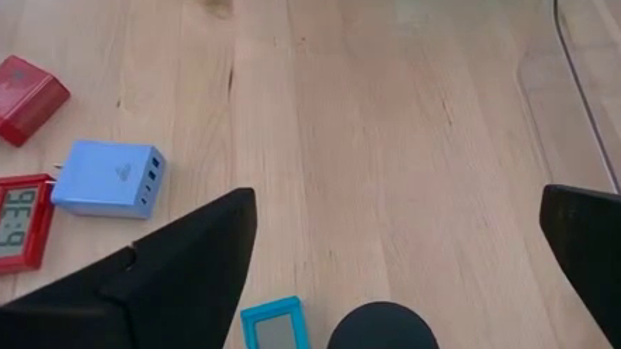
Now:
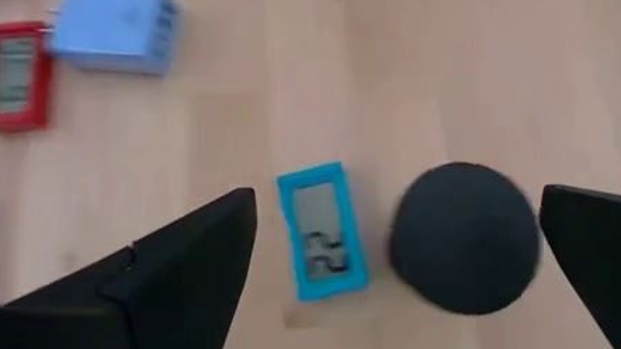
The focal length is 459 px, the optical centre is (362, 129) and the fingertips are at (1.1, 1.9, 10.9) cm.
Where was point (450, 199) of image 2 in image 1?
[373, 331]
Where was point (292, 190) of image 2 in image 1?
[255, 323]
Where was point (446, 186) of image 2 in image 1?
[369, 320]
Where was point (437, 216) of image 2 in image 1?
[362, 347]
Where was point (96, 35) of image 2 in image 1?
[91, 186]
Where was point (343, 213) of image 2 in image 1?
[299, 343]
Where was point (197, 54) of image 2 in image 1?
[176, 201]
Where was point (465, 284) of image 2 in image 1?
out of view
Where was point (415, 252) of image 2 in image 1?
out of view
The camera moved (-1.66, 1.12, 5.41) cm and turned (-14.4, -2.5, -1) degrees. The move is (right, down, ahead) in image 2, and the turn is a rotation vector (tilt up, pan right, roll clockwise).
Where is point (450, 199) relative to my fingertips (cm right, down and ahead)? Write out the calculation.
Same point in image 1: (373, 331)
Lens distortion: small
Corrected for the turn = (373, 331) rotated by (14.4, 2.5, 1) degrees = (389, 205)
Parallax in x = 389 - 450 = -61 px
Pixels from centre = 389 - 362 = 27 px
Depth = (focal length * move right - pixels from centre * move ahead) / parallax = (459 * (-1.66) - 27 * 5.41) / (-61) = (-761.94 - 146.07) / (-61) = -908.01 / (-61) = 14.9 cm
Right of the camera = (x - centre x) * depth / focal length = (450 - 362) * 14.9 / 459 = 2.9 cm
Down from the camera = (y - centre y) * depth / focal length = (199 - 129) * 14.9 / 459 = 2.3 cm
From the fingertips = (right, down, depth) - fingertips = (2.9, 2.3, 14.9) - (1.1, 1.9, 10.9) = (1.8, 0.4, 4.0) cm
Between the fingers? no
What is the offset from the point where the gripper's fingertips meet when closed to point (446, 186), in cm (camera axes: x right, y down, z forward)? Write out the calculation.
Same point in image 1: (369, 320)
Lens distortion: small
Corrected for the turn = (369, 320) rotated by (14.4, 2.5, 1) degrees = (386, 196)
Parallax in x = 386 - 446 = -60 px
Pixels from centre = 386 - 362 = 24 px
Depth = (focal length * move right - pixels from centre * move ahead) / parallax = (459 * (-1.66) - 24 * 5.41) / (-60) = (-761.94 - 129.84) / (-60) = -891.78 / (-60) = 14.9 cm
Right of the camera = (x - centre x) * depth / focal length = (446 - 362) * 14.9 / 459 = 2.7 cm
Down from the camera = (y - centre y) * depth / focal length = (186 - 129) * 14.9 / 459 = 1.9 cm
From the fingertips = (right, down, depth) - fingertips = (2.7, 1.9, 14.9) - (1.1, 1.9, 10.9) = (1.6, 0.0, 4.0) cm
Between the fingers? no
